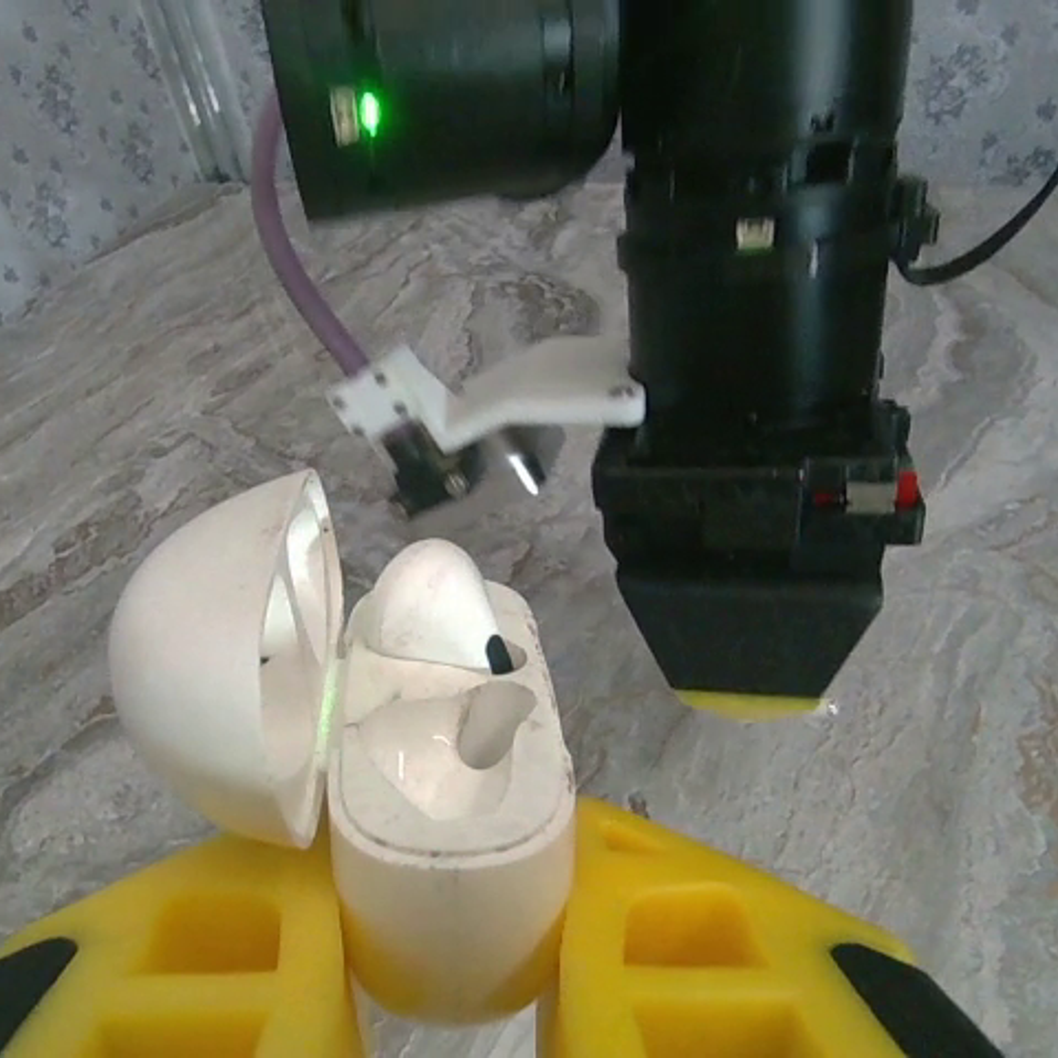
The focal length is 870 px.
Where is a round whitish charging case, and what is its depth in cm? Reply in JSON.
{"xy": [267, 706], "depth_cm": 6.4}
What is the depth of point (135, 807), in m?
0.310
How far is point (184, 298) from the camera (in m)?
0.594
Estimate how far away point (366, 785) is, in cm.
6.8
